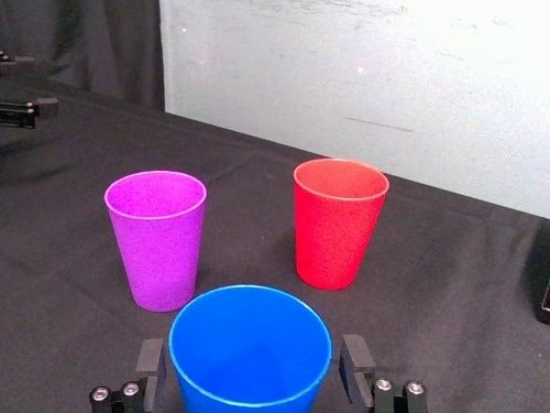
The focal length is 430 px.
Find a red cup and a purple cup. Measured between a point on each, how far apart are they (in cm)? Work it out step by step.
Red cup: at (341, 220), depth ≈ 28.0 cm
Purple cup: at (156, 236), depth ≈ 25.4 cm
Offset across the image ≈ 11.6 cm
Depth offset = 28.0 − 25.4 = 2.6 cm
Total distance = √(offset across the image² + depth offset²) = √(11.6² + 2.6²) = 11.9 cm
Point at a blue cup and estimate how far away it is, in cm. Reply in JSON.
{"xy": [249, 348], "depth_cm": 20.2}
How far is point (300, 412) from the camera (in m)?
0.160
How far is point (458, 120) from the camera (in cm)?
68.5
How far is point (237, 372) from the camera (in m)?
0.210
